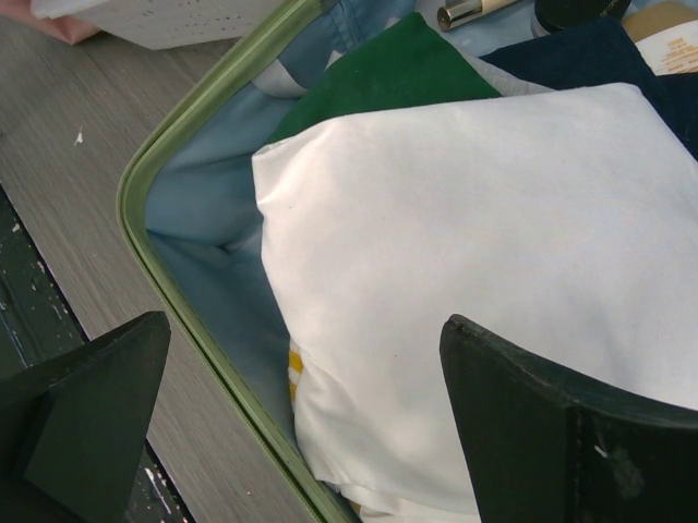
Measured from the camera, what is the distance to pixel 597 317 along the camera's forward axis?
8.81 inches

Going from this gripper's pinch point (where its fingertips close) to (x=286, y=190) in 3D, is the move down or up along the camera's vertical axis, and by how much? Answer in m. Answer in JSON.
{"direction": "up", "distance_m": 0.059}

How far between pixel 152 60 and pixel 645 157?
43.2cm

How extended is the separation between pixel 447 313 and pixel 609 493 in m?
0.161

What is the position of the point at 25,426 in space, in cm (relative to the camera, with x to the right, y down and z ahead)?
(-5.3, 2.7, 7.2)

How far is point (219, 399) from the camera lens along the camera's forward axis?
1.223 ft

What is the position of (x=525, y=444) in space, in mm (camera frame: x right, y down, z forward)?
(34, 36, 95)

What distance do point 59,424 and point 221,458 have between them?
12.26 inches

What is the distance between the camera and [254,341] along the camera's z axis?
31.1 cm

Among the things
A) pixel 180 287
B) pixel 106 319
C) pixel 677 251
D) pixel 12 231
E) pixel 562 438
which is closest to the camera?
pixel 562 438

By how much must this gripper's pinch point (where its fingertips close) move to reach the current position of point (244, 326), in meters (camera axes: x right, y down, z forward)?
(-0.056, 0.024, 0.169)

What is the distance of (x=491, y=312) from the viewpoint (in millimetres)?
227

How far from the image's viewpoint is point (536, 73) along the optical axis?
1.055 ft

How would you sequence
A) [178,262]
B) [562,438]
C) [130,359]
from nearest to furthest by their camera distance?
[562,438]
[130,359]
[178,262]

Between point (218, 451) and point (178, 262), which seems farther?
point (218, 451)

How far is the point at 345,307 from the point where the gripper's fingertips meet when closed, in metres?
0.099

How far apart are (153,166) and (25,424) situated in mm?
254

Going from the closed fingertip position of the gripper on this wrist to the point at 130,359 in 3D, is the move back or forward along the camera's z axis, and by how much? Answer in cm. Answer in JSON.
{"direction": "back", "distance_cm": 3.3}

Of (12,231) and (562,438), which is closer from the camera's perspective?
(562,438)

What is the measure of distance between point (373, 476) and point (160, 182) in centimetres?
22.2

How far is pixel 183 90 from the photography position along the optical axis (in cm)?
44.5

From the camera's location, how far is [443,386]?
228 mm

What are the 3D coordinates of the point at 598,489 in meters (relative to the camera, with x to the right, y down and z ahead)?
(0.037, 0.034, 0.072)

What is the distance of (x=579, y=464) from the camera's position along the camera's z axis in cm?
7.7

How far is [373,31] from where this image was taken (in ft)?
1.075

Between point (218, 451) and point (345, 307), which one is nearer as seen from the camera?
point (345, 307)
